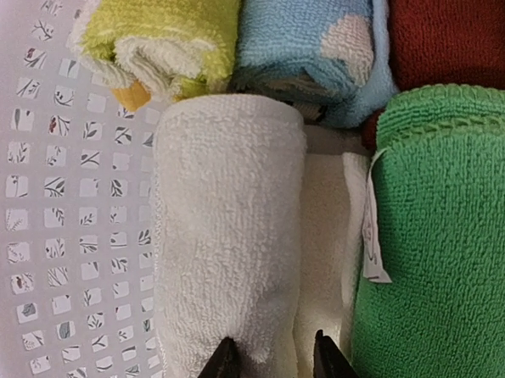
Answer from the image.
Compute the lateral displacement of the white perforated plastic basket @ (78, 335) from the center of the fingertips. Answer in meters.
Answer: 0.074 m to the left.
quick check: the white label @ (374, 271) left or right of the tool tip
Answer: Right.
